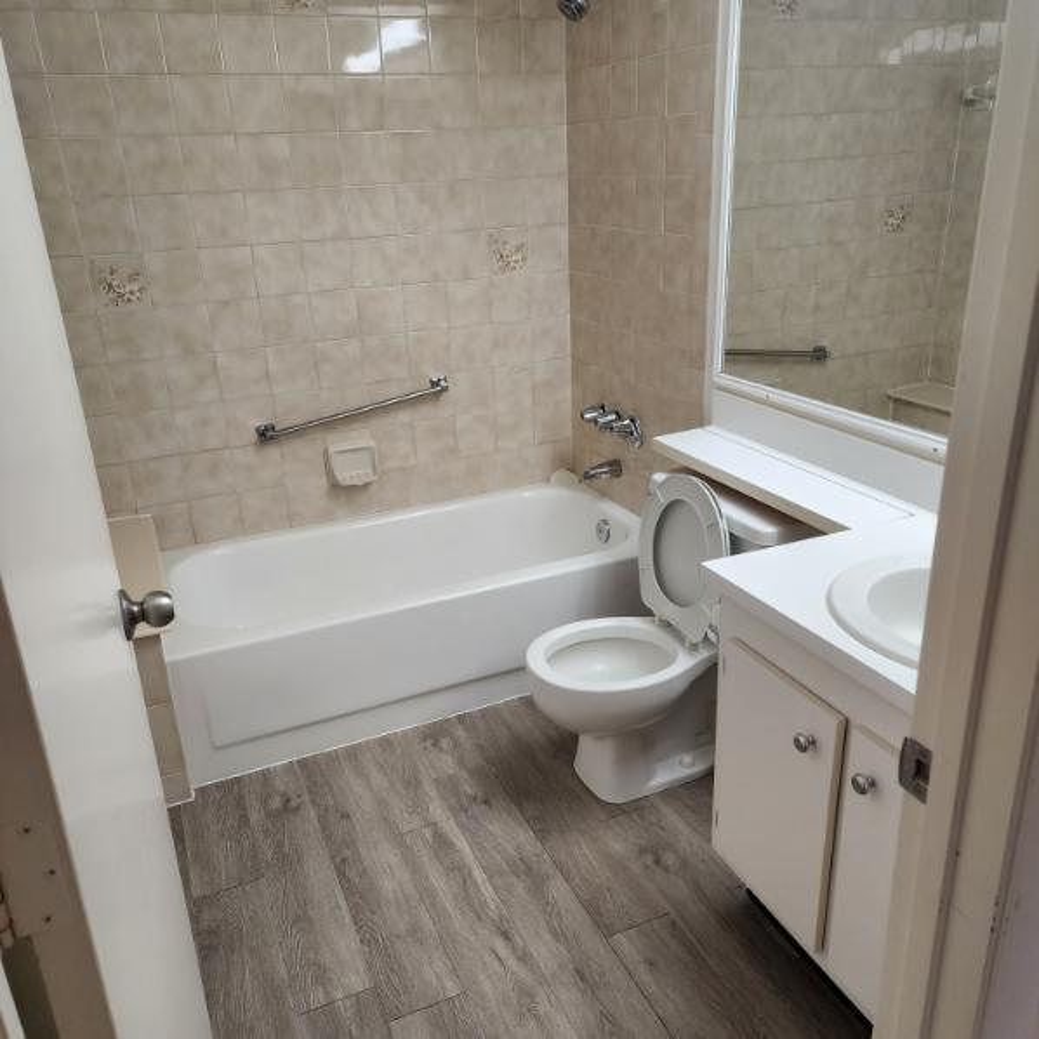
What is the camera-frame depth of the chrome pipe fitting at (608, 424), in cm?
297.9
